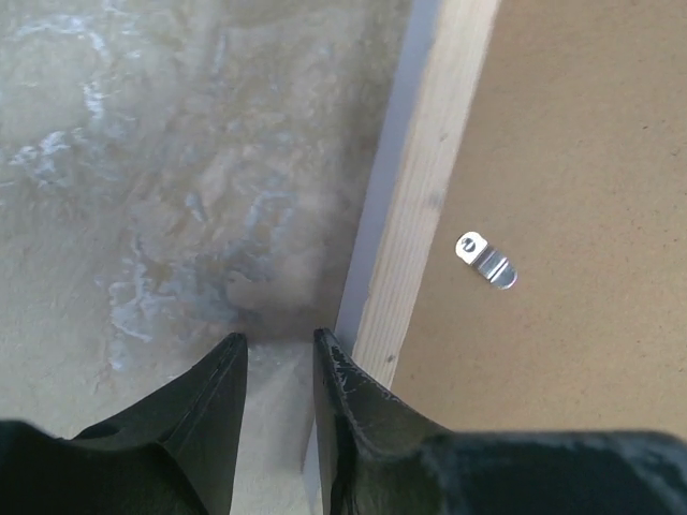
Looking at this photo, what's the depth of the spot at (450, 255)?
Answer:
Roughly 14.8 centimetres.
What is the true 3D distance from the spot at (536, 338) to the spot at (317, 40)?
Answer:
Roughly 12.2 centimetres.
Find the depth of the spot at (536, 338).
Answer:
Roughly 16.7 centimetres.
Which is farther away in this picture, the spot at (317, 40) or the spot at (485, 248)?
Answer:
The spot at (485, 248).
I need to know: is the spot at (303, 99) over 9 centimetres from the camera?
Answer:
Yes.
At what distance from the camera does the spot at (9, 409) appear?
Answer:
Roughly 13.7 centimetres.
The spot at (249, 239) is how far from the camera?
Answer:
Roughly 13.9 centimetres.
